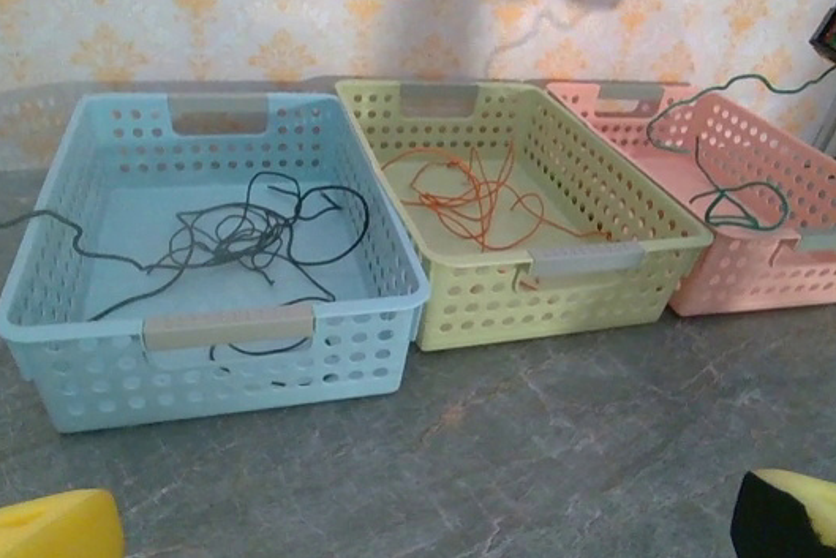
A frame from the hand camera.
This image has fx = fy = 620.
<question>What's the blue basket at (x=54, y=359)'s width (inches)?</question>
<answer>8.3 in</answer>
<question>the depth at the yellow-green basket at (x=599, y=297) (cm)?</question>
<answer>42.2 cm</answer>
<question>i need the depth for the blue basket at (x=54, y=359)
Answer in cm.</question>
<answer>29.0 cm</answer>
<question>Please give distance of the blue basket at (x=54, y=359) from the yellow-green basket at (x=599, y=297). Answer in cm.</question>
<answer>32.4 cm</answer>
